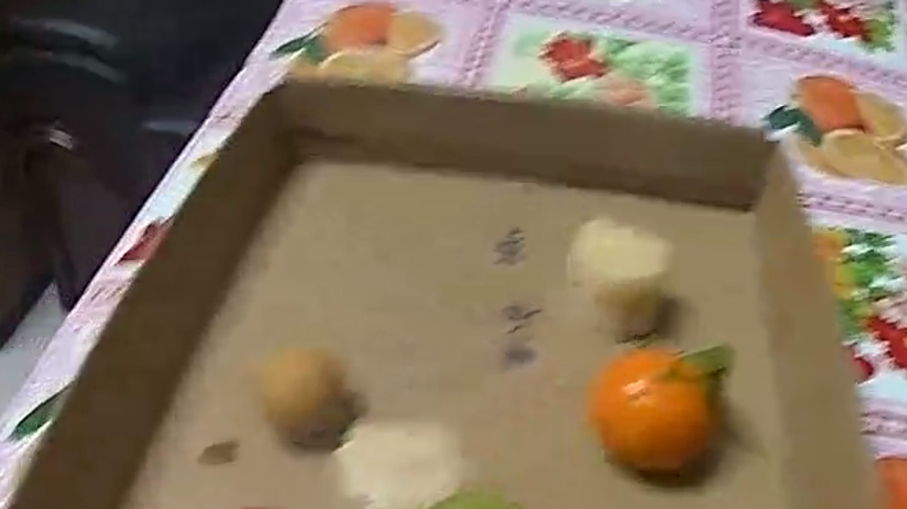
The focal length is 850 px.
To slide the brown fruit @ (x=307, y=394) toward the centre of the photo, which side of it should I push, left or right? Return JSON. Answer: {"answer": "left"}
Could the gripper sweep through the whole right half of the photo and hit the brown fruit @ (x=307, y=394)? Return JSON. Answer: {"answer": "no"}
